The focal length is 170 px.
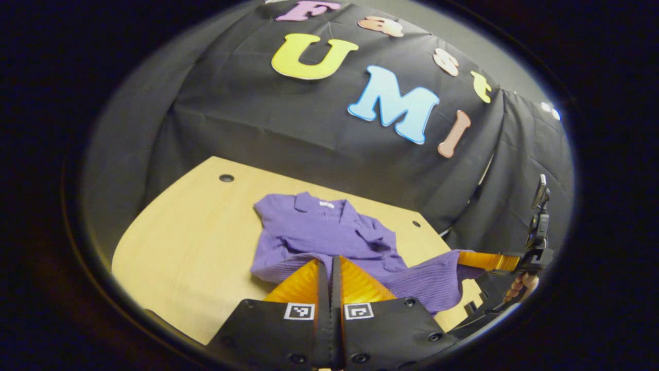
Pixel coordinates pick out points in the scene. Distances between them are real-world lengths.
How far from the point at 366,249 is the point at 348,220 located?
16.7cm

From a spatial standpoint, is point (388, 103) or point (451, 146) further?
point (451, 146)

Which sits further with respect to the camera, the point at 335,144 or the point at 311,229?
the point at 335,144

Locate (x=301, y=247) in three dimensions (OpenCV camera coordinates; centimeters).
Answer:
(-6.2, 14.9, 34.5)

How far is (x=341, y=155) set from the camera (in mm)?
703

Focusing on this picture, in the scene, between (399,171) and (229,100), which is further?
(399,171)

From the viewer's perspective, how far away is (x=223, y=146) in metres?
0.63

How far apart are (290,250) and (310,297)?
300 mm

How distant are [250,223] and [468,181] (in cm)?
102.2

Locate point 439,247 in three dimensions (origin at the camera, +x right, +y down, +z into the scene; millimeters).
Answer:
(521, 318, 607)

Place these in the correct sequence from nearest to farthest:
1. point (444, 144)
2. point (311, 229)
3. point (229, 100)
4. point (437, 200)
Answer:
point (311, 229), point (229, 100), point (444, 144), point (437, 200)

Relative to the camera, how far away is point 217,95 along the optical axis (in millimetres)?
510

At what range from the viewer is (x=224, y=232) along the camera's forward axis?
326mm

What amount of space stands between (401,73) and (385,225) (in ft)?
2.62

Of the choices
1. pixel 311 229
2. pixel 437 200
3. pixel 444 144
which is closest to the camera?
pixel 311 229

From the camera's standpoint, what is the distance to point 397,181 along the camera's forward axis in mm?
799

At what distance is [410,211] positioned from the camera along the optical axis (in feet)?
2.96

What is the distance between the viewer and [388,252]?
42.1 centimetres

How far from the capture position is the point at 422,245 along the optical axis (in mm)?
581

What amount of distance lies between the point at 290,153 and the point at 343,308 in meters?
0.69

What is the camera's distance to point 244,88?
0.52 m

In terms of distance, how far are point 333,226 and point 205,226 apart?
354mm

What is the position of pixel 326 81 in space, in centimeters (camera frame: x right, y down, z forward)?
(-1.2, -49.8, 54.3)
